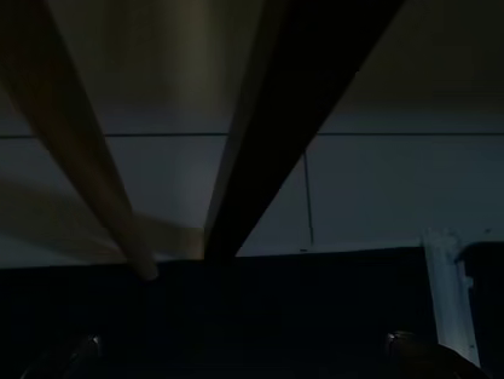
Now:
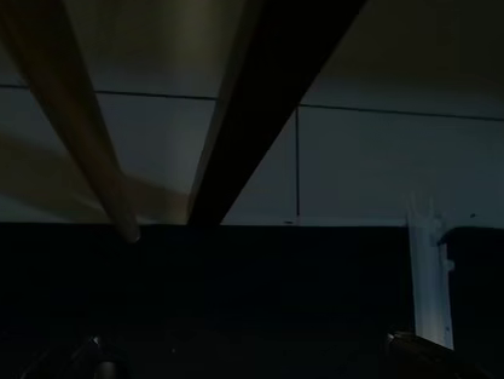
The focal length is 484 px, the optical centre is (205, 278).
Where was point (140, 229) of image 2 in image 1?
[158, 266]
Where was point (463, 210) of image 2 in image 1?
[478, 225]
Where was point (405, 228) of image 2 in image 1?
[421, 248]
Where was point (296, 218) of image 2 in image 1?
[311, 246]
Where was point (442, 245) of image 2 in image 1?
[460, 262]
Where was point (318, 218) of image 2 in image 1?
[332, 244]
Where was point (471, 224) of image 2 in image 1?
[488, 239]
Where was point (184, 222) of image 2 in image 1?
[200, 256]
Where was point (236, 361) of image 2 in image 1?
out of view
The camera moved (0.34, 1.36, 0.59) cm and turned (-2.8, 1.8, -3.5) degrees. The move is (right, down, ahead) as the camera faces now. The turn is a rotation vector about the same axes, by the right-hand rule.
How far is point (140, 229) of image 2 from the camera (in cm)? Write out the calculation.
In image 1: (158, 266)
Lens distortion: small
Without the rotation = (158, 266) rotated by (2.8, -1.8, 3.5) degrees = (144, 239)
Disparity in y = 239 - 229 = 10 px
Pixels from centre = 239 - 278 = -39 px
Depth = (focal length × move down - pixels from centre × move ahead) / disparity = (484 × 1.36 - (-39) × 0.59) / 10 = (658.24 - (-23.01)) / 10 = 681.25 / 10 = 68.1 cm
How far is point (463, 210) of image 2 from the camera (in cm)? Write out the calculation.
In image 1: (478, 225)
Lens distortion: small
Without the rotation = (478, 225) rotated by (2.8, -1.8, 3.5) degrees = (463, 218)
Disparity in y = 218 - 210 = 8 px, too small to triangulate
Estimated depth ≈ 74.3 cm
